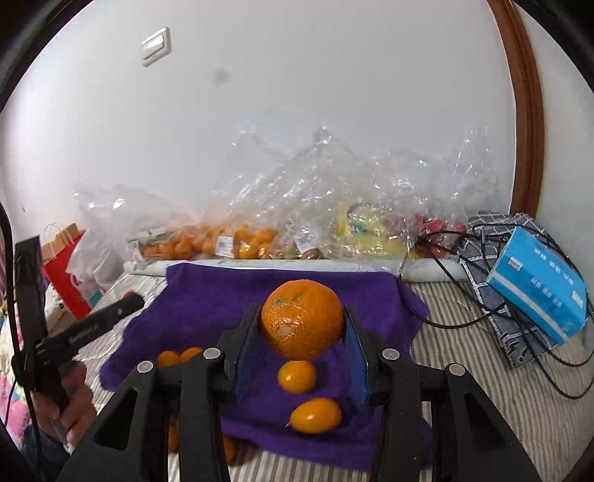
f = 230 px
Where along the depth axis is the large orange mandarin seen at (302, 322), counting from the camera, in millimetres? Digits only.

97

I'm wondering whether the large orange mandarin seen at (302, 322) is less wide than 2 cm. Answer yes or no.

No.

